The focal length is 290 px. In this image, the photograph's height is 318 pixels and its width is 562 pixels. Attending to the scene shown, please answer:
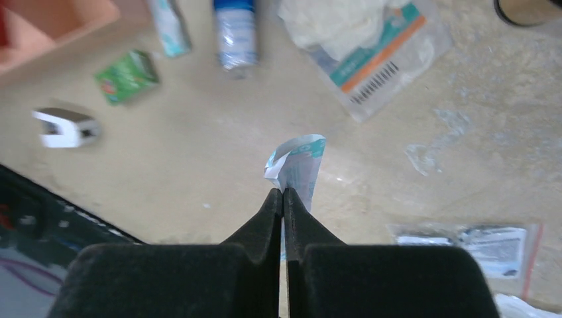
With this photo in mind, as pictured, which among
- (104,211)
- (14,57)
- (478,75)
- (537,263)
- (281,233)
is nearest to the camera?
(281,233)

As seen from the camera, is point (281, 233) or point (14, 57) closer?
point (281, 233)

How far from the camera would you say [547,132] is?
21.8 cm

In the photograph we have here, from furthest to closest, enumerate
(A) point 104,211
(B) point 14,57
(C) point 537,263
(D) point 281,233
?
(A) point 104,211, (B) point 14,57, (C) point 537,263, (D) point 281,233

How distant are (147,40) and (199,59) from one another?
0.195 feet

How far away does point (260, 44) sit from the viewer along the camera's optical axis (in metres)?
0.255

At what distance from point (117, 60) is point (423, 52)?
0.276 meters

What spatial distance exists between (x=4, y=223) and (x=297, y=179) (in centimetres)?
50.4

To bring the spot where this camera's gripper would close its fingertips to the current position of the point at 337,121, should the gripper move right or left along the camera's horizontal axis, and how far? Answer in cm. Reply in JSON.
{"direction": "right", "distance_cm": 4.7}

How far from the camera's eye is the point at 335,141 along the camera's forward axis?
264 mm

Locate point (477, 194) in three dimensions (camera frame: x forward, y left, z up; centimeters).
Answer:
(24.5, -16.4, -2.6)

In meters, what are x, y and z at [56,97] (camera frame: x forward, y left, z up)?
(0.335, 0.272, 0.079)

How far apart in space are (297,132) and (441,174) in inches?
5.19

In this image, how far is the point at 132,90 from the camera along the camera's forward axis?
0.930 ft

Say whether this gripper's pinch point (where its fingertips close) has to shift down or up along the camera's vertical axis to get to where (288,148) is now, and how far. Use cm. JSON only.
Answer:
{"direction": "up", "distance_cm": 2.2}

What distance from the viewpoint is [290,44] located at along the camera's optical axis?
248 millimetres

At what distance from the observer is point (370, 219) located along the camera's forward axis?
278 millimetres

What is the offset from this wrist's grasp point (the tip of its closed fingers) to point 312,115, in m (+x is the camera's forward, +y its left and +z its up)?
(0.112, -0.025, 0.059)

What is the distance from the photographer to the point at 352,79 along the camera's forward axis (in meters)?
0.243

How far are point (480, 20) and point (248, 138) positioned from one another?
211 mm

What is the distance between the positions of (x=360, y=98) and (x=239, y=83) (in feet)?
0.368

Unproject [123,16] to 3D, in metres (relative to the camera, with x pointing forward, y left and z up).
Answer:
(0.243, 0.139, 0.126)

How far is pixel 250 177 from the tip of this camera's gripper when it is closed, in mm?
154

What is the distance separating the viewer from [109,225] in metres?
0.378

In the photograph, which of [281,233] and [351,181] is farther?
[351,181]

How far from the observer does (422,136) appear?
24.2 cm

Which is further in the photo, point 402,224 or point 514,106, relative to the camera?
point 402,224
